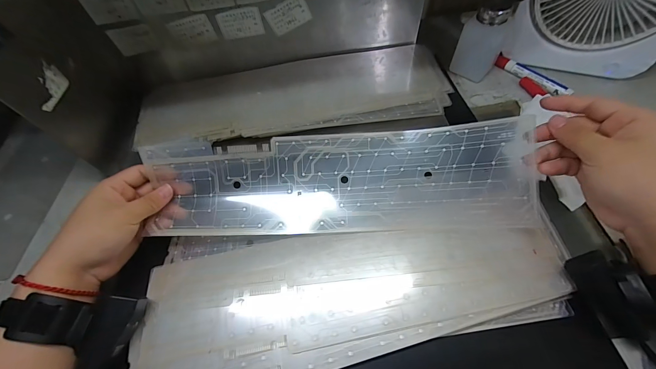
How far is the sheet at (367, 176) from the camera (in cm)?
31.3
